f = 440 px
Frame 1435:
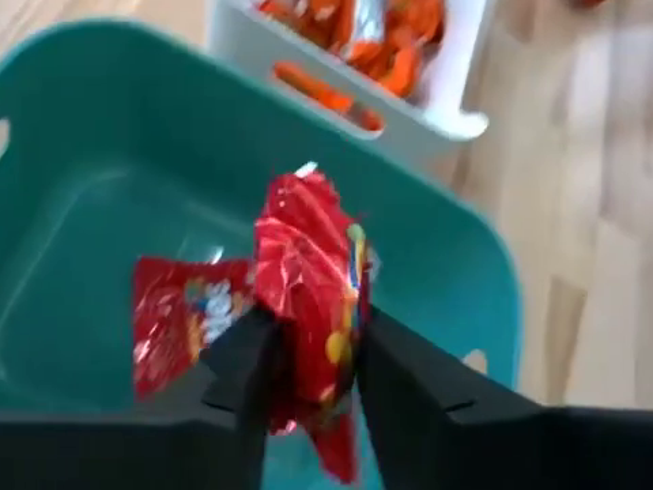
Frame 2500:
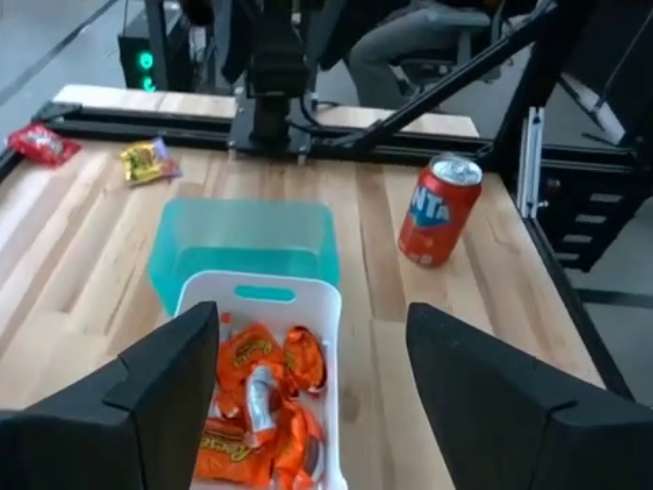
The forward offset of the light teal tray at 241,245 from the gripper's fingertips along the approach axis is 41.2 centimeters.
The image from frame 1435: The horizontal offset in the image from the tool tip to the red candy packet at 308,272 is 0.4 centimeters left.
